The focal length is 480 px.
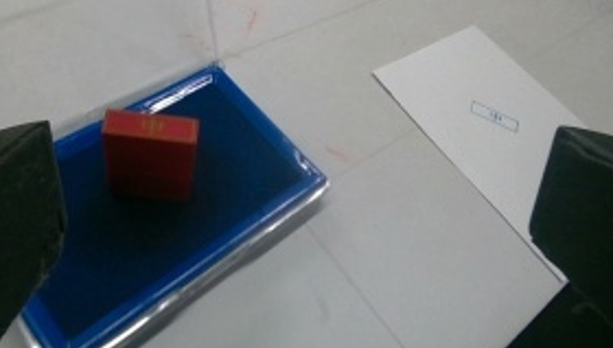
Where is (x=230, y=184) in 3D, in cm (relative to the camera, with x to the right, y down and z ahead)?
(-3.3, 0.5, 20.6)

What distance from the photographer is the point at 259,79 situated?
0.263 metres

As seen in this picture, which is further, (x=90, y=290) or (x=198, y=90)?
(x=198, y=90)

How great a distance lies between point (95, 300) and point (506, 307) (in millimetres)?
182

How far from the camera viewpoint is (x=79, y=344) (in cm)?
15.6

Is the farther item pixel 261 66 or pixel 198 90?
pixel 261 66

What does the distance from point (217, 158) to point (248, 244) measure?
43 mm

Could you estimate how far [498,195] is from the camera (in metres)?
0.263

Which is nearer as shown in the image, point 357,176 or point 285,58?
point 357,176

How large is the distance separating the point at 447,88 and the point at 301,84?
0.305ft

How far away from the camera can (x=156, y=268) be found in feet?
0.583

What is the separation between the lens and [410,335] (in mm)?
208

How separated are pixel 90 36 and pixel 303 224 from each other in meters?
0.123

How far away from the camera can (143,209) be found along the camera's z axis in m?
0.189

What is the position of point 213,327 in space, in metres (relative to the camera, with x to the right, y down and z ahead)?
(-0.038, 0.062, 0.187)

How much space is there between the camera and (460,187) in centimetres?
26.0

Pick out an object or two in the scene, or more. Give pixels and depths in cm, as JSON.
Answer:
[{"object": "small red block", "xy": [152, 152], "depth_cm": 16.5}, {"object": "shallow blue tray", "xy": [239, 209], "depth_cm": 20.1}]

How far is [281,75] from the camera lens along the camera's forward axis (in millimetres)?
269
